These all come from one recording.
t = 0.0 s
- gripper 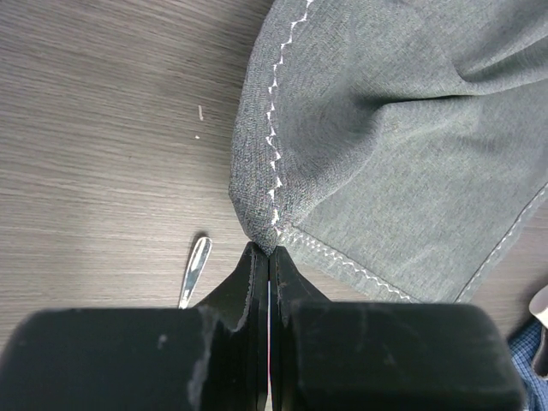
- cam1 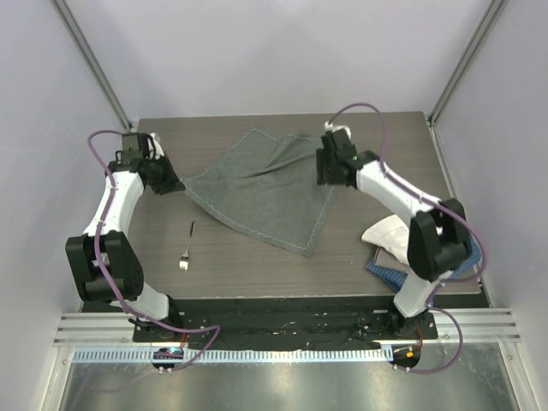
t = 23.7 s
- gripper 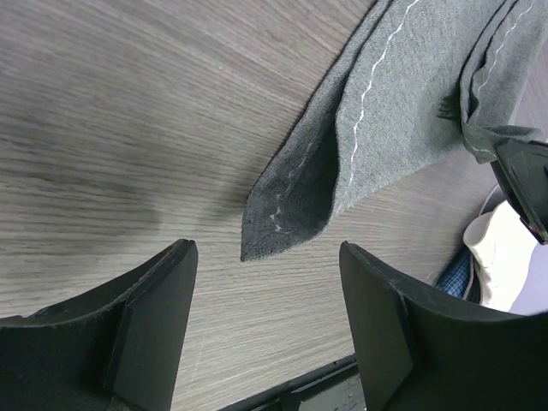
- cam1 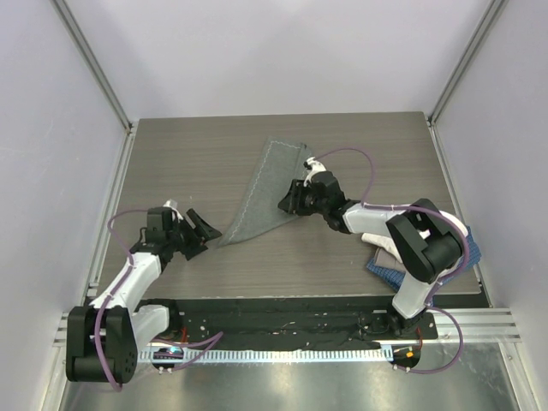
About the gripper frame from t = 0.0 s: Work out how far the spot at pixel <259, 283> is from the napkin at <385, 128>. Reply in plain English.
Best guess: 25.0 centimetres.
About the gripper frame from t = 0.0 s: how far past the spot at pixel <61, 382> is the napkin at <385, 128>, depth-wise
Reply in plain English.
27.3 centimetres.
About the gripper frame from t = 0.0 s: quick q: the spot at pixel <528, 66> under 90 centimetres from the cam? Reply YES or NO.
YES.
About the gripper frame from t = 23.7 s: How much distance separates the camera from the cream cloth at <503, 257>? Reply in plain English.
Its depth is about 52.7 centimetres.
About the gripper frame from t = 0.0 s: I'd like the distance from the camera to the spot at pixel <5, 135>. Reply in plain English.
The camera is 20.5 centimetres from the spot at pixel <5, 135>.
